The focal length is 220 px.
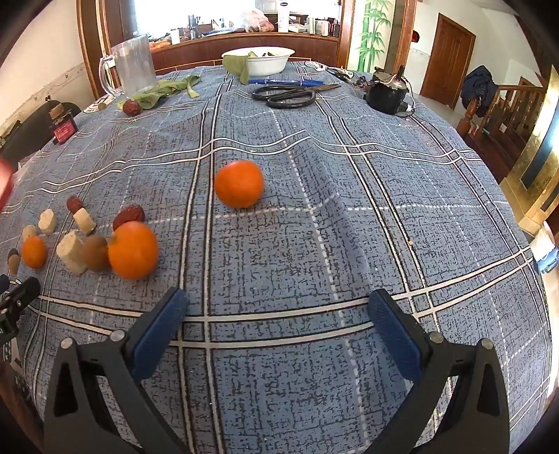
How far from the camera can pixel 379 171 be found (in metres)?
0.18

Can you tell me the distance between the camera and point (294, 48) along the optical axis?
2.024ft

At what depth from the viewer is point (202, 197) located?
0.16m

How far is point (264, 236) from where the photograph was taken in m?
0.14

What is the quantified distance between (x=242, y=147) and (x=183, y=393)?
0.643 feet

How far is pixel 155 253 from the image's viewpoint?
108 millimetres

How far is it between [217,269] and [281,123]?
0.575 ft

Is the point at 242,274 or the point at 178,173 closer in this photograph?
the point at 242,274

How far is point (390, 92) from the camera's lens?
9.25 inches

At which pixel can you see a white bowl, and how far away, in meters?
[258, 59], 0.303 meters

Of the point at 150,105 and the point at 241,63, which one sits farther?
the point at 241,63

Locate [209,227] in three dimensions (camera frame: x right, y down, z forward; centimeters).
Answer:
(-4.5, -0.2, 14.0)

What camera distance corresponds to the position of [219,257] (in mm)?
128

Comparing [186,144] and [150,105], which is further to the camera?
[150,105]

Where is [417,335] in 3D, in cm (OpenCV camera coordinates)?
(5.4, 4.0, 6.2)

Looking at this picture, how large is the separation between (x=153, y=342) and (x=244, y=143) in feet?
0.60

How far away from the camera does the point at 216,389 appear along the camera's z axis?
8.2 cm

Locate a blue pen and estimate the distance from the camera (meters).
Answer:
(287,82), 0.314 meters

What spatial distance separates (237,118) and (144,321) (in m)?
0.23

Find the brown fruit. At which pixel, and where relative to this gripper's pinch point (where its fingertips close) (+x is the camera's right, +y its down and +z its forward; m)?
(95, 251), offset (-0.122, -0.022, -0.024)
